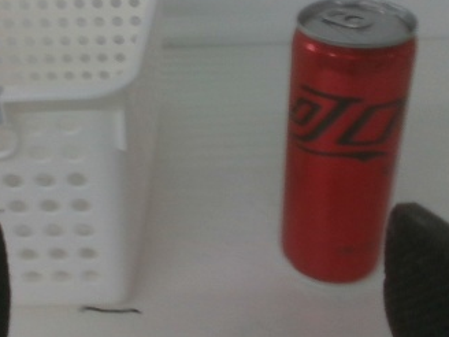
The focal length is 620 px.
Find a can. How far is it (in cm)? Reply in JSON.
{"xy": [352, 54], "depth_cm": 26.4}
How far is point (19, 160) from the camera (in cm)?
26.3
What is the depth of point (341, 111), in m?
0.279
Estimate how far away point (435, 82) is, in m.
0.555
